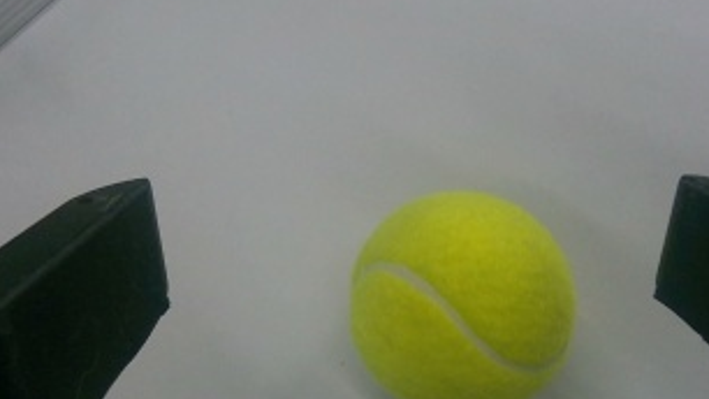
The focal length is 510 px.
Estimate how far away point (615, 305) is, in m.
0.169
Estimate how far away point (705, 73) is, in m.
0.197
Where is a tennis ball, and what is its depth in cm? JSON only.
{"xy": [462, 286], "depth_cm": 12.3}
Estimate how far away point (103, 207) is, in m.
0.074
